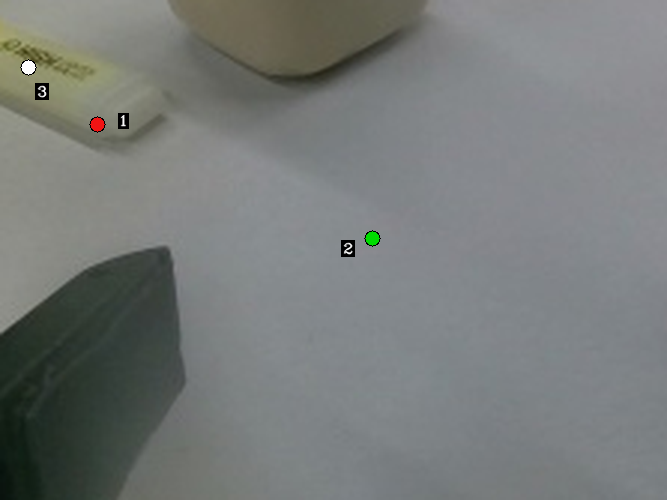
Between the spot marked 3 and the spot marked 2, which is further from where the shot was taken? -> the spot marked 3
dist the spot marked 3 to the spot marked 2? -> 5.3 in
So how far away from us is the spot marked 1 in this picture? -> 8.3 in
